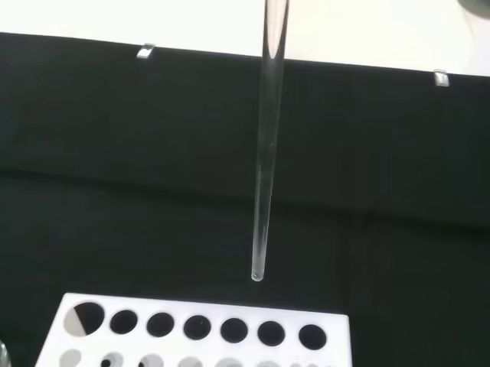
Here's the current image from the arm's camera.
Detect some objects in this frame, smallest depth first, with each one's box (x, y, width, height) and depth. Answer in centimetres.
1. metal clip: [434, 70, 16, 17], 79.0 cm
2. metal clip: [136, 44, 19, 15], 82.9 cm

